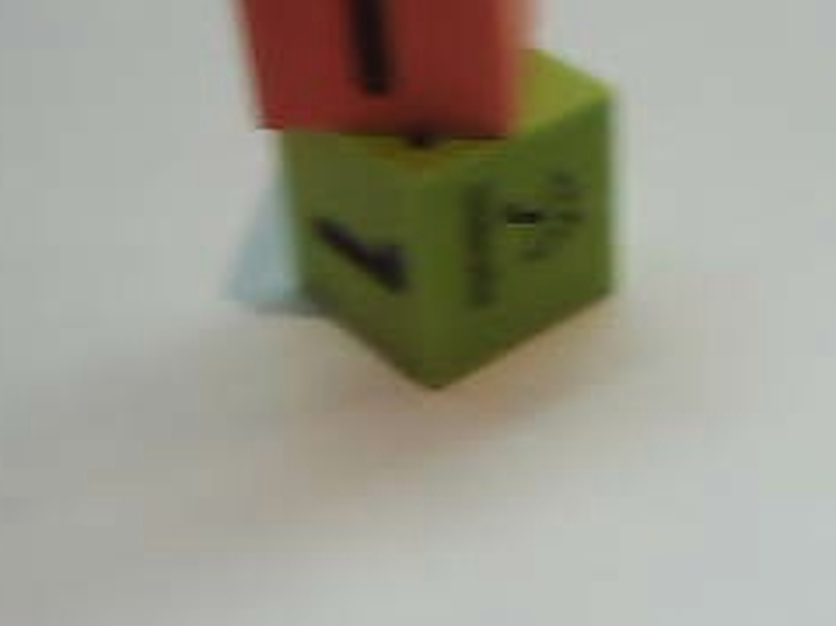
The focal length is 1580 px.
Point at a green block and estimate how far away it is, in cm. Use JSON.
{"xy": [445, 246], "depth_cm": 30.6}
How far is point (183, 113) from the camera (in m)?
0.42
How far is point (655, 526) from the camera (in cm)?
29.0
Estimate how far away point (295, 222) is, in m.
0.34
